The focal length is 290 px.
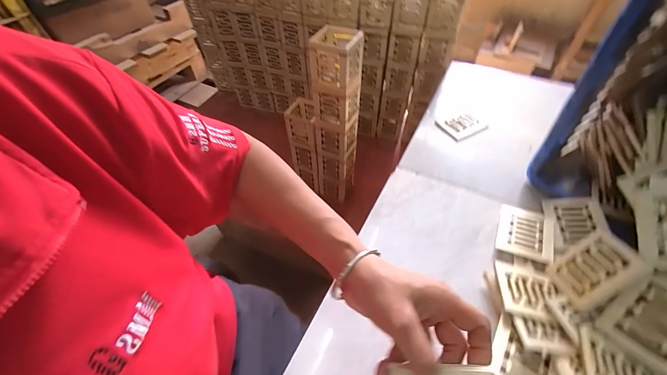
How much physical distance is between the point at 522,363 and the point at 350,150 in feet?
1.530

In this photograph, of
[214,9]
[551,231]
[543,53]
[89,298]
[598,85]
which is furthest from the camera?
[543,53]

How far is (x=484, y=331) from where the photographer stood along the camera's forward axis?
23.3 centimetres

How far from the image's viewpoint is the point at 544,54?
4.912ft

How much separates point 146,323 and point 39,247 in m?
0.084

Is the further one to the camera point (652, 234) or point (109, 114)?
point (652, 234)

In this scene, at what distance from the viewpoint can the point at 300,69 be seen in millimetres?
825

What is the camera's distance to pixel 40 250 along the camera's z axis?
14.3cm

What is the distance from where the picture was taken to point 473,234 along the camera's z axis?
1.401 feet

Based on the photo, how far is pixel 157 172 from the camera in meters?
0.218

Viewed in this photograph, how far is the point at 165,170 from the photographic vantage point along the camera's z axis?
223 millimetres

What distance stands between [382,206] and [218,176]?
0.264m

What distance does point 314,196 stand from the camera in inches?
11.91

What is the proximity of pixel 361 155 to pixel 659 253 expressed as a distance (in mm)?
684

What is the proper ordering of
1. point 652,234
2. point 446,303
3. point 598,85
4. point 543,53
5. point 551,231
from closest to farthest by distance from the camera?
point 446,303
point 652,234
point 598,85
point 551,231
point 543,53

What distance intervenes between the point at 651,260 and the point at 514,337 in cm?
15.8

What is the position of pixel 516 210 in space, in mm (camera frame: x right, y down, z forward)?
(275, 35, 440)

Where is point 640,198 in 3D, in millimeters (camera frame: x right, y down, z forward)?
(331, 12, 314)

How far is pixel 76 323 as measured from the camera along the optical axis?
0.163 meters

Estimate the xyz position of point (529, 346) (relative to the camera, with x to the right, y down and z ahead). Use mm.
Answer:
(206, 167, 306)

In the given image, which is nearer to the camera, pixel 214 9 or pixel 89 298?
pixel 89 298

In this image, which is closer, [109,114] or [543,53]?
[109,114]

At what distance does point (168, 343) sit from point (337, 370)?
0.635ft
